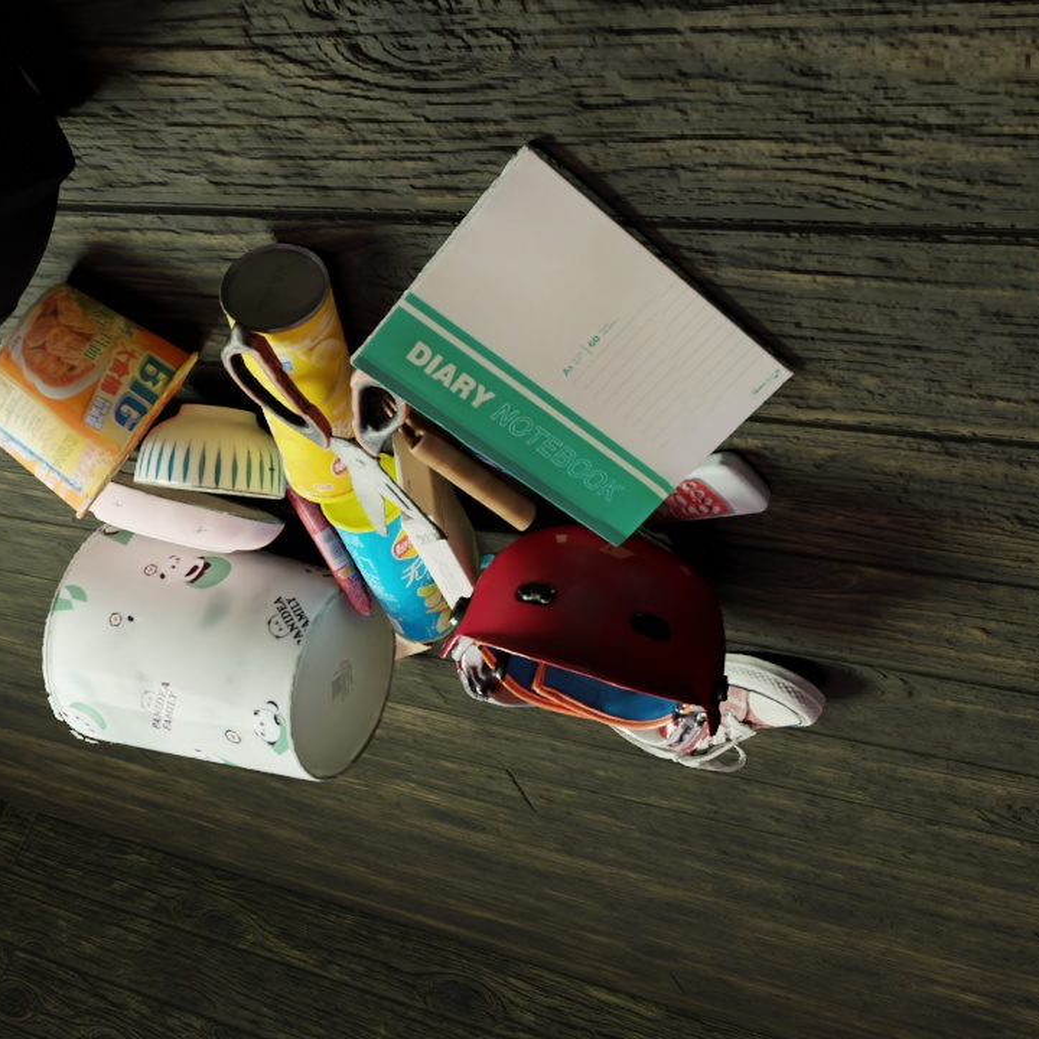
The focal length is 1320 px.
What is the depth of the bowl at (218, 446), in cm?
103.5
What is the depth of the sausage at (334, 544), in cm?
112.6
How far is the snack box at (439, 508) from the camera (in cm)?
101.3
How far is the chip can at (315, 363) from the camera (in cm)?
90.5
